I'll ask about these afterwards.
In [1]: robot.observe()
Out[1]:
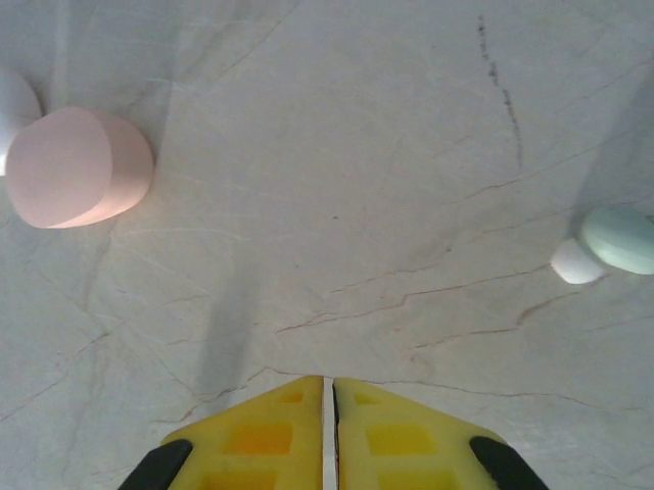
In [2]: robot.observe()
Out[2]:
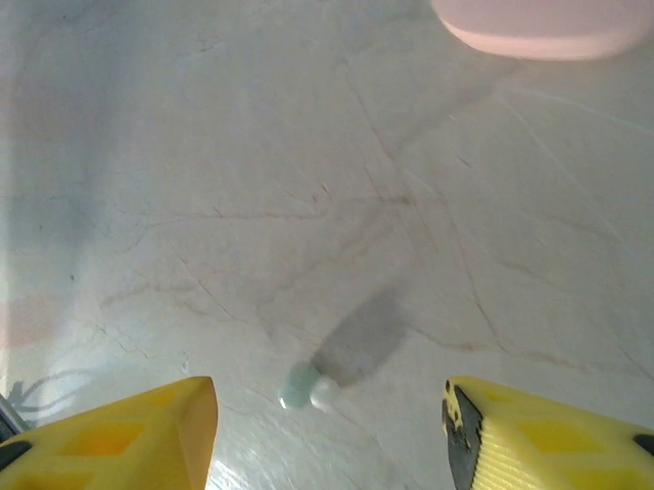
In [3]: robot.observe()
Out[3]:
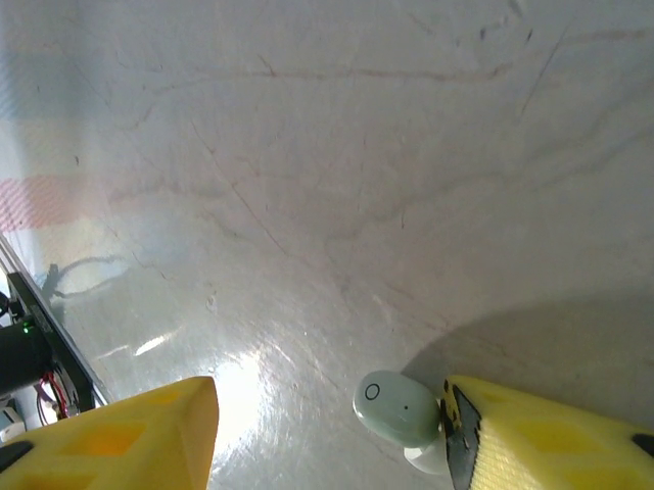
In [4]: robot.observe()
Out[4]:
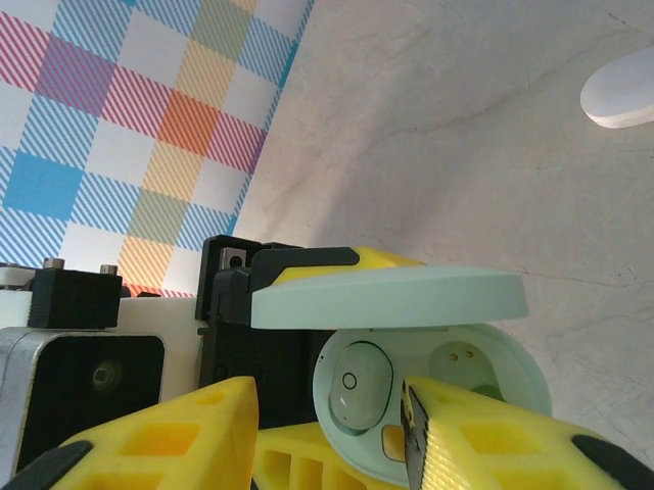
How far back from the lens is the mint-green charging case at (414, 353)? 0.10 meters
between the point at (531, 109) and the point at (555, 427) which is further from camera the point at (531, 109)
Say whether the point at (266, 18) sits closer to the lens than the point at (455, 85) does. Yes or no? no
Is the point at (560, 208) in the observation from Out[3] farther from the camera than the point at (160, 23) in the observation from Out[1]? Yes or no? no
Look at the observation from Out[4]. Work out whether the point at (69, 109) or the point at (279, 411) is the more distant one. the point at (69, 109)
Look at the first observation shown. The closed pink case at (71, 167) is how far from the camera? 0.15 meters
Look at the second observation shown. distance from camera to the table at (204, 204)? 0.20 meters
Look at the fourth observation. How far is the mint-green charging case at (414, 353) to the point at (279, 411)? 0.08 meters
